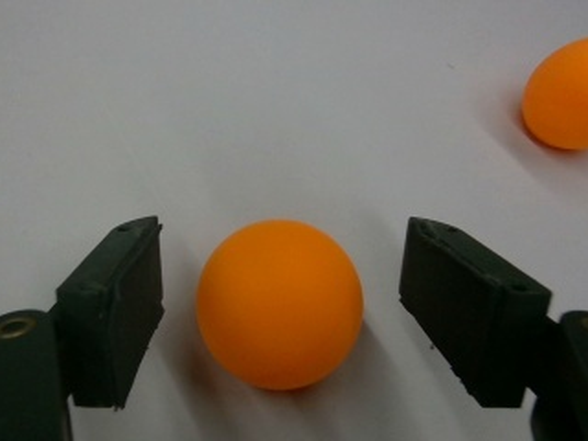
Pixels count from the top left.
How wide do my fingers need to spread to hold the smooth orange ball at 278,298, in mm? 38 mm
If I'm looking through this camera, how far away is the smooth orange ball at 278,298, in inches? 3.2 in
